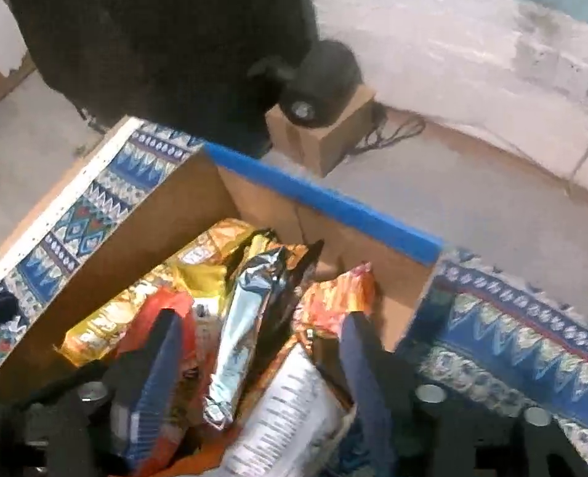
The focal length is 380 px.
Estimate how far the spot at (366,409) lies from the spot at (352,119) in the physical scene. Answer in a sentence.
It's about 85.0 centimeters.
Kindly provide the distance between the spot at (184,473) and the spot at (110,249). Tell me briefly.
approx 18.8 centimeters
Find out if the spot at (366,409) is farther than 4 centimeters from the camera
Write 1 for yes and 0 for no.
1
What is the distance between the spot at (524,151) and the spot at (564,206), measured point to point? Tell me briefly.
Straight line: 16.3 centimeters.
Is it the spot at (352,119) or the spot at (110,249) that's closer to the camera? Answer in a sentence.
It looks like the spot at (110,249) is nearer.
Is the spot at (395,235) set back farther from the camera than the spot at (524,151)? Write 1 for yes and 0 for no.
0
what is distance of the spot at (564,206) to the camera
Answer in a sentence.
It's about 72.5 centimeters away.
